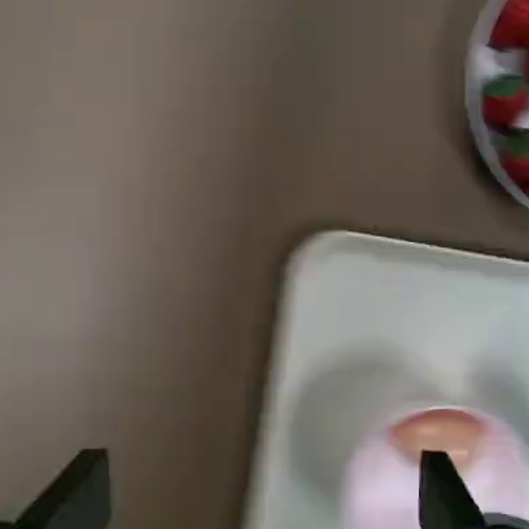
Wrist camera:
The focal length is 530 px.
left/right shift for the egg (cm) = right: 10.2
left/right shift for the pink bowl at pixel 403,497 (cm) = right: 7.8
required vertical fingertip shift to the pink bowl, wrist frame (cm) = down: 11.8
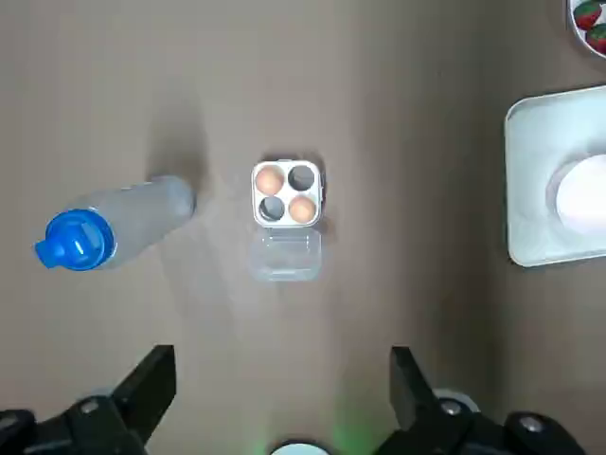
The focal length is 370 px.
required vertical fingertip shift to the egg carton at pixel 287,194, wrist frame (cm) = up: 5.6
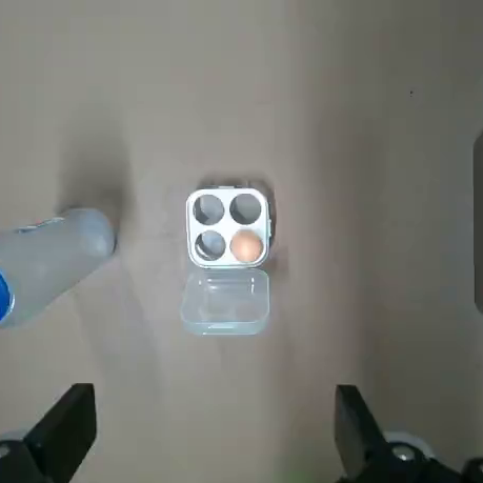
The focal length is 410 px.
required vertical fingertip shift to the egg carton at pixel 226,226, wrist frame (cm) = up: 4.4
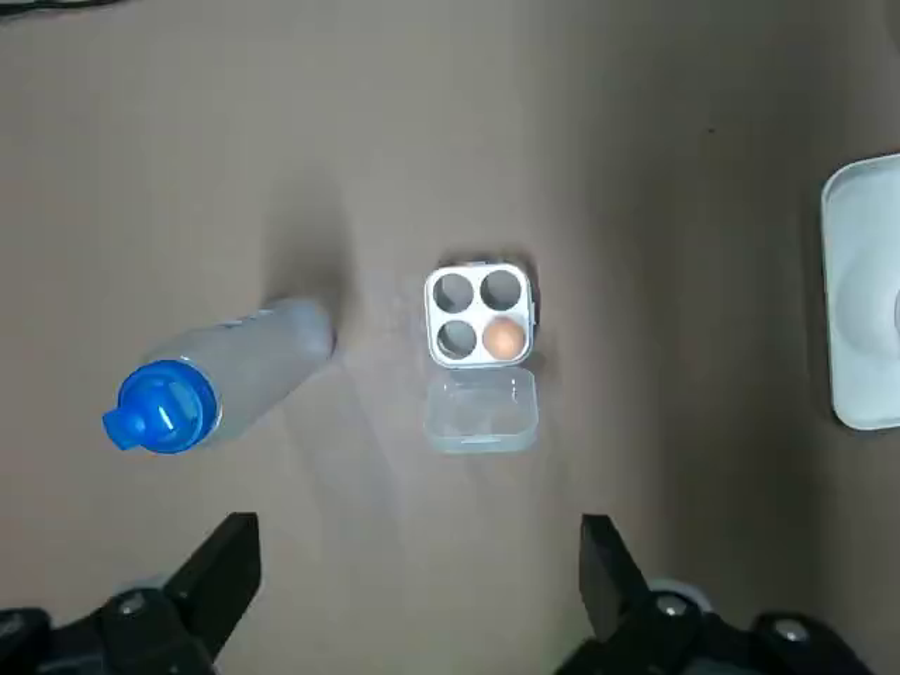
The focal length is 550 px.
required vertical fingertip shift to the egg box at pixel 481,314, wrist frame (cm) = up: 3.2
